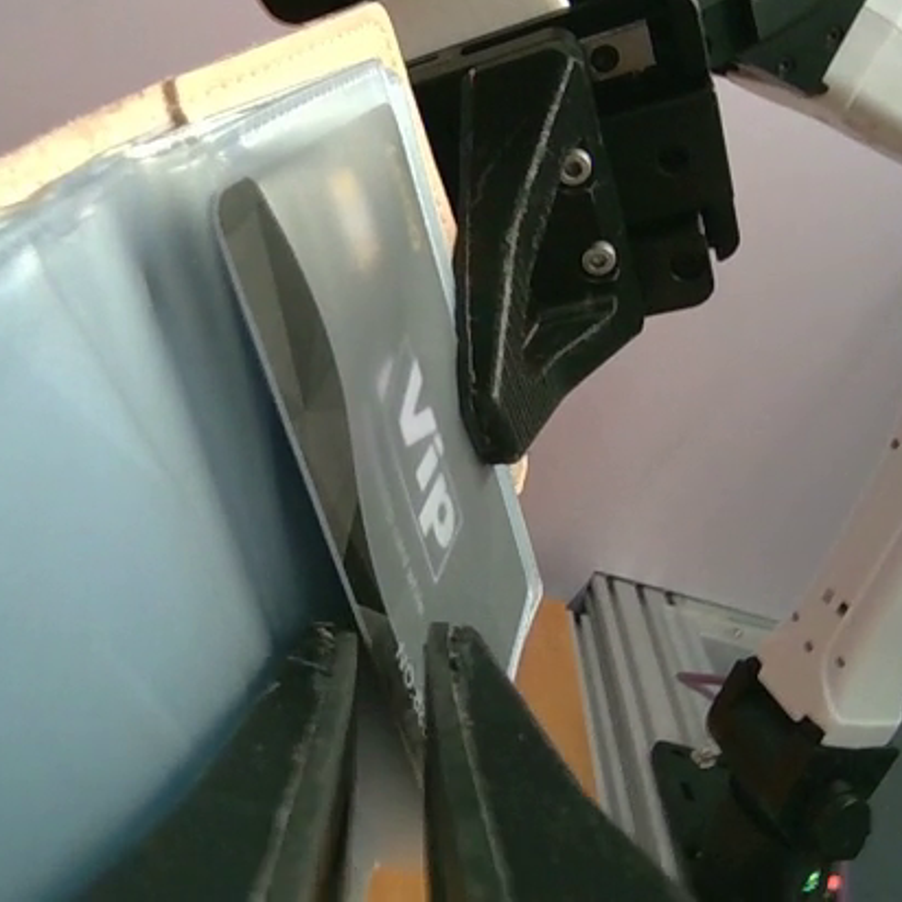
Q1. Tool tip moves 1 cm along its heading. Still short of the thin credit card seen at 329,244 afterwards? True or false?
A1. true

Q2. how much do i slide the jaws over and up or down so they're lined up on the thin credit card seen at 329,244
A rough figure will do.
A2. left: 1 cm; up: 4 cm

